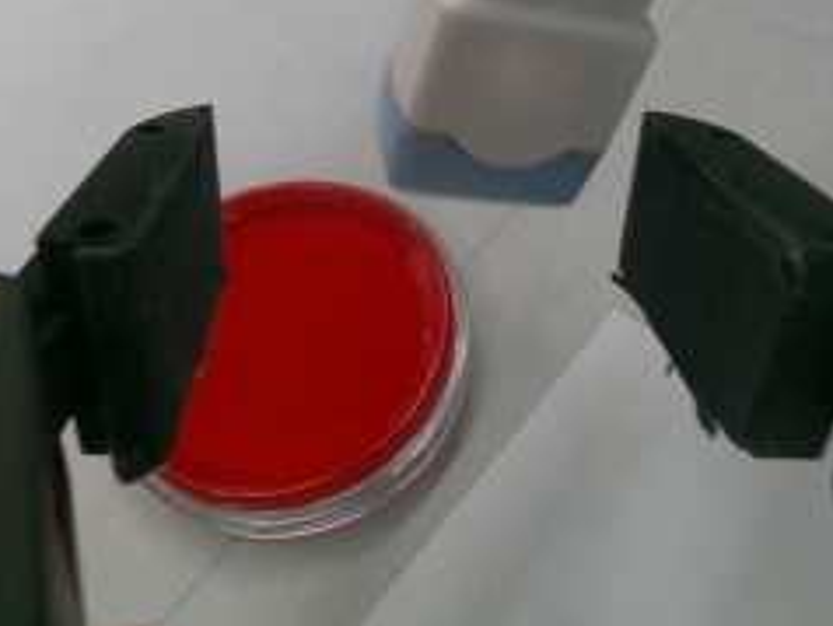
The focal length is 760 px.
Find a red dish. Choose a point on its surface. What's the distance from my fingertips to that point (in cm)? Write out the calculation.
Where the fingertips would meet: at (408, 205), depth ≈ 10.8 cm
Red dish: at (316, 344), depth ≈ 15.9 cm
Forward = object depth - fingertip depth = 15.9 - 10.8 = 5.1 cm
Right of the fingertips ≈ -1.7 cm
Down from the fingertips ≈ 2.7 cm
Total distance = sqrt(forward^2 + right^2 + down^2) = sqrt(5.1^2 + (-1.7)^2 + 2.7^2) = 6.0 cm
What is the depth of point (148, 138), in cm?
10.5
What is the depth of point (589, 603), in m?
0.13
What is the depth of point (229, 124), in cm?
21.9
